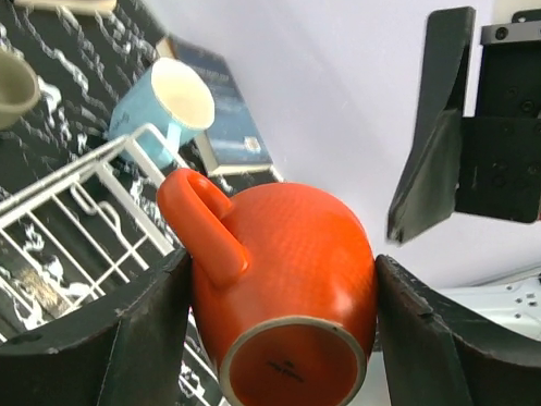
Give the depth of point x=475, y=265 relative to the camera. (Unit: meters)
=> Approximately 0.790 meters
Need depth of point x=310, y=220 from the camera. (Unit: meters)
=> Approximately 0.124 meters
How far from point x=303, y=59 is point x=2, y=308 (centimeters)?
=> Approximately 54.6 centimeters
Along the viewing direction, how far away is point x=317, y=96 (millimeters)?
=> Approximately 725 millimeters
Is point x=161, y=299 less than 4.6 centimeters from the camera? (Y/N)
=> N
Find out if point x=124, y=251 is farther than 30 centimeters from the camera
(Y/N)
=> Y
